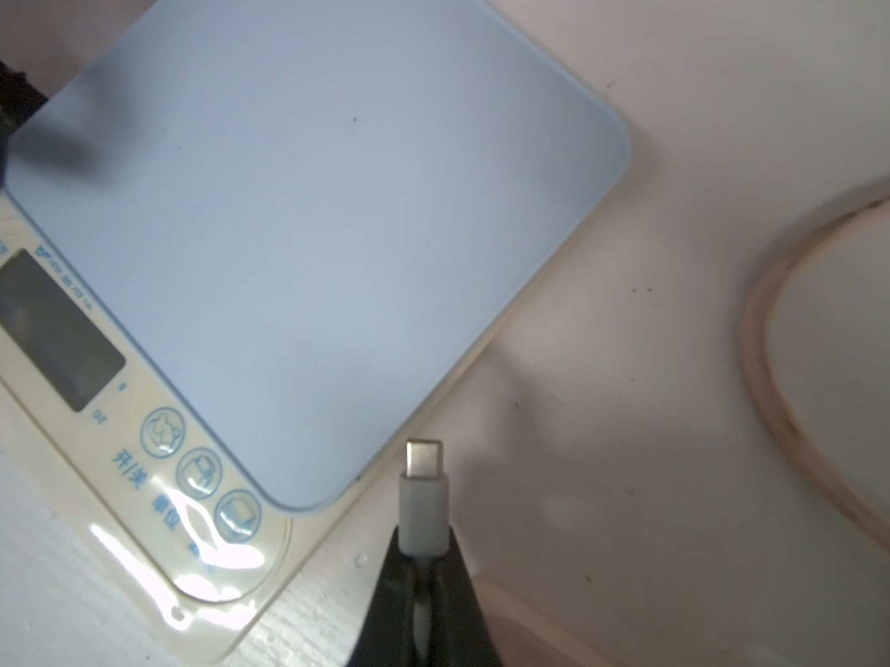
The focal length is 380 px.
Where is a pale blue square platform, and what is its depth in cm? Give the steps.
Pixel: (310, 232)
Edge pixels: (131, 30), (477, 338)
Apparent size = √((477 − 131)² + (338 − 30)²) = 463 px
Actual size ≈ 12.9 cm
Depth = focal length × actual size ÷ apparent size = 380 × 12.9 ÷ 463 = 10.6 cm
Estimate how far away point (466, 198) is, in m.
0.098
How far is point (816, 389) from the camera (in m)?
0.117
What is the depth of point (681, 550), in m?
0.111
